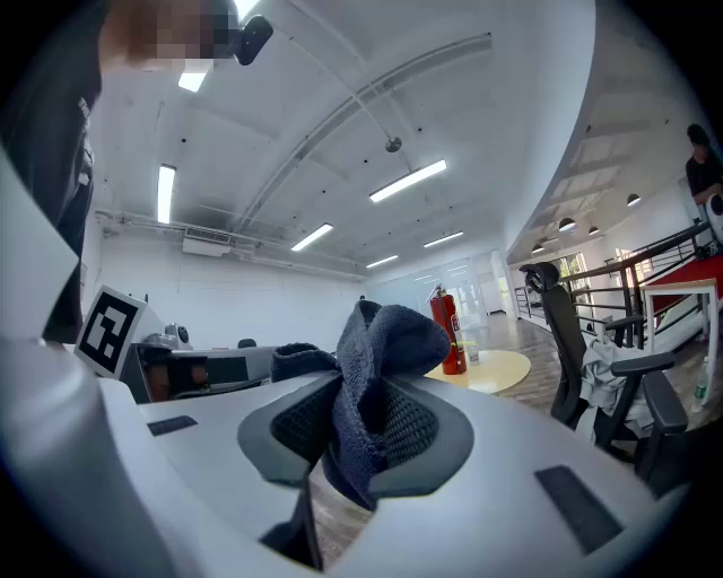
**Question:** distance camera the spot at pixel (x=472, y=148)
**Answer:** 242 centimeters

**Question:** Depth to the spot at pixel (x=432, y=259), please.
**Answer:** 597 centimeters

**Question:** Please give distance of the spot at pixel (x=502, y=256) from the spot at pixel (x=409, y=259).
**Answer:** 329 centimeters

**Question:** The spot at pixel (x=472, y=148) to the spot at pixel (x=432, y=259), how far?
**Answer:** 396 centimeters

